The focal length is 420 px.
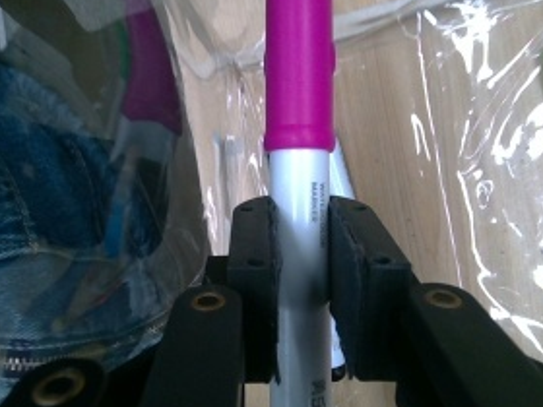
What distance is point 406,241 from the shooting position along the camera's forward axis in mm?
232

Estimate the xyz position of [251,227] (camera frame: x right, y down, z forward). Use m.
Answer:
(-0.004, 0.005, 0.089)

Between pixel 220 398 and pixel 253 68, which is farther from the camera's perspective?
pixel 253 68

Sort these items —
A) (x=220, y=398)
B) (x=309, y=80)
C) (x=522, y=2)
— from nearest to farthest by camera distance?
(x=220, y=398), (x=309, y=80), (x=522, y=2)

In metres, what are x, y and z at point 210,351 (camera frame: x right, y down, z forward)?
(-0.009, 0.021, 0.059)

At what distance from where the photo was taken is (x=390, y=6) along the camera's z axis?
224mm

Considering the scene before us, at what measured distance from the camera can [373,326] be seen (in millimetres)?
75

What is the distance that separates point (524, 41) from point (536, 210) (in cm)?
8.9

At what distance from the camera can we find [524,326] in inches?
8.89

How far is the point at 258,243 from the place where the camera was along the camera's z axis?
0.270 feet

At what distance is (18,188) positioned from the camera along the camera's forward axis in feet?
0.73

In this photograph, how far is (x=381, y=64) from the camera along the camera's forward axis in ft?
0.76

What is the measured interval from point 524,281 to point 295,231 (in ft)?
0.60

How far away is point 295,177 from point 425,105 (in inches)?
6.18

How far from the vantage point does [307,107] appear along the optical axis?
0.10 m

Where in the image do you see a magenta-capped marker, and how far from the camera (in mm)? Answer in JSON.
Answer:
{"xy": [299, 93], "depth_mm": 101}

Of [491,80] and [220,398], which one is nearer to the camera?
[220,398]

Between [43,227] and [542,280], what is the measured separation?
0.875 ft
